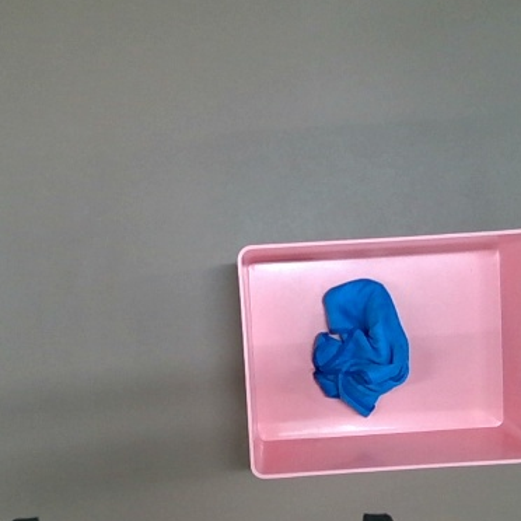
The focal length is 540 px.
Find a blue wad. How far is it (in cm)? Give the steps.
Pixel: (360, 348)
Edge pixels: (361, 279), (361, 415)
Span in pixels = 415 - 279 = 136 px
Actual span ≈ 15.8 cm
Distance from the camera = focal length × actual span / span in pixels = 540 × 15.8 / 136 = 62.7 cm
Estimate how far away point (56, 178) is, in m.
0.639
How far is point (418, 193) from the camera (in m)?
0.634
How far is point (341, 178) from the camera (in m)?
0.634
